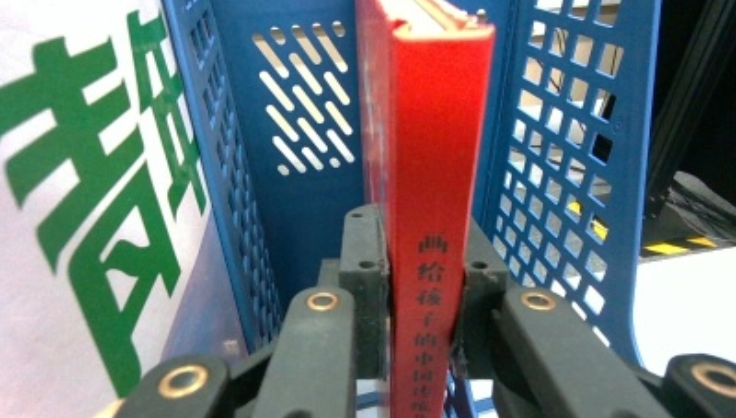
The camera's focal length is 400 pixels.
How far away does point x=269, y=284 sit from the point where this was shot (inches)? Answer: 9.2
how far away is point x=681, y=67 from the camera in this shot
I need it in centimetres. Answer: 114.4
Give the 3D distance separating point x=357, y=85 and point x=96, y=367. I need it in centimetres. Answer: 19.7
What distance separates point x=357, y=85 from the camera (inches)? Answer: 9.0
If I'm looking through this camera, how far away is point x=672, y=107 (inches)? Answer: 47.1
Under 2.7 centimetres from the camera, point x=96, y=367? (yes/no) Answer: No
